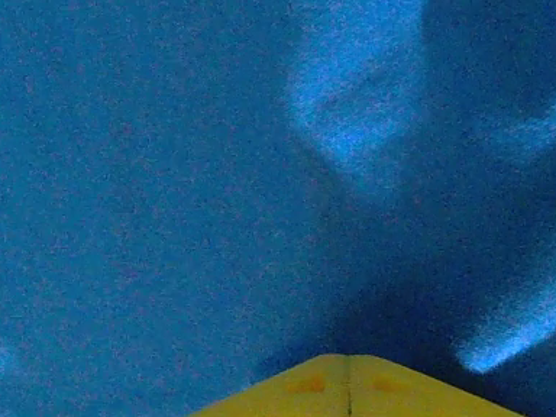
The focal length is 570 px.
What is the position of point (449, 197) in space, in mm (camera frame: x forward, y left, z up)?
(116, -36, 2)

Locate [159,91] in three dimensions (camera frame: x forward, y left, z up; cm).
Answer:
(15.8, 3.2, 3.2)

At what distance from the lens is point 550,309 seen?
109 millimetres

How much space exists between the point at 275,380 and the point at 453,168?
57 millimetres

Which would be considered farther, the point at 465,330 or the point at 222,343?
the point at 222,343

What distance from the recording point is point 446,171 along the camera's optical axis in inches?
4.50

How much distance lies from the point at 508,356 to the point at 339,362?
51 millimetres

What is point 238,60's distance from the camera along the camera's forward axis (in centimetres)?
13.9

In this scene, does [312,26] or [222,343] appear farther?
[222,343]

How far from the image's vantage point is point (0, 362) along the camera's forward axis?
10.28 inches

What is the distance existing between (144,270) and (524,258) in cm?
11.9

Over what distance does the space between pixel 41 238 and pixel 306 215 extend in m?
0.117

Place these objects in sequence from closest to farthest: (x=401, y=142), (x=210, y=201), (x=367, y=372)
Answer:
(x=367, y=372) → (x=401, y=142) → (x=210, y=201)

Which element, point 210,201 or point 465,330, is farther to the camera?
point 210,201

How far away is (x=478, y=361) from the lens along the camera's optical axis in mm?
123

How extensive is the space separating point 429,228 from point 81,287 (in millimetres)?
135

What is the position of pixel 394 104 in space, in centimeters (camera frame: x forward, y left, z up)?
(11.7, -2.5, 2.2)

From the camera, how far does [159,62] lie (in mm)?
154

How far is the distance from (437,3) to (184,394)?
146mm

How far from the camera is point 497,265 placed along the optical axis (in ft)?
0.371

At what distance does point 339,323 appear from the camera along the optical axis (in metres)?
0.145

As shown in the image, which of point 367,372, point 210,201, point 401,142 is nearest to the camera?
point 367,372

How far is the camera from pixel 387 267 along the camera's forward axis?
131 mm
